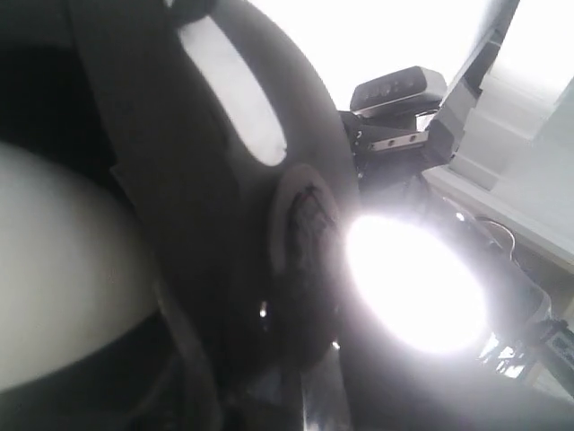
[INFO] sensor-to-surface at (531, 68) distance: 3.0 meters
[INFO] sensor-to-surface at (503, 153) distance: 4.1 meters
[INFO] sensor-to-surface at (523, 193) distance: 4.7 meters
